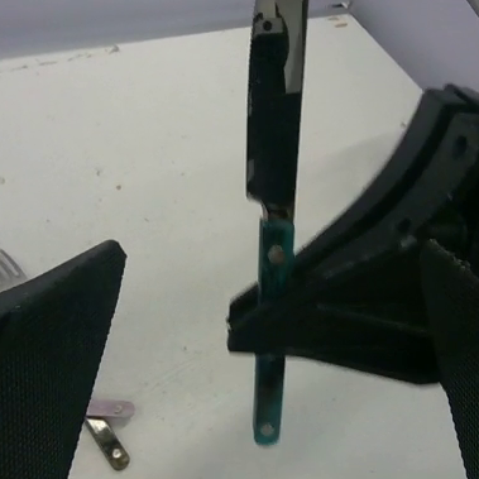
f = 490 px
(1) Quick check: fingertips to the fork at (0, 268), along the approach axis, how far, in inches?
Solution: 5.9
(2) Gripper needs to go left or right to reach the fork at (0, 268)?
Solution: left
